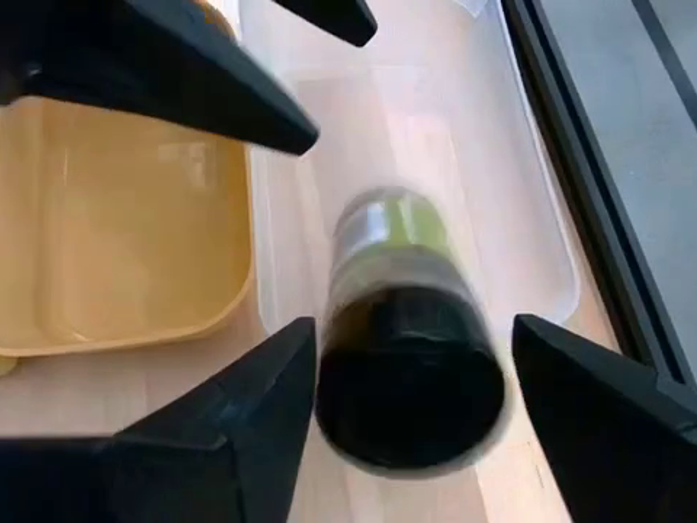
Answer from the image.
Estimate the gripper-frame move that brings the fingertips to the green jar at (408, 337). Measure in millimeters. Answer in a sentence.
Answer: That's 2 millimeters left, 6 millimeters up and 9 millimeters back.
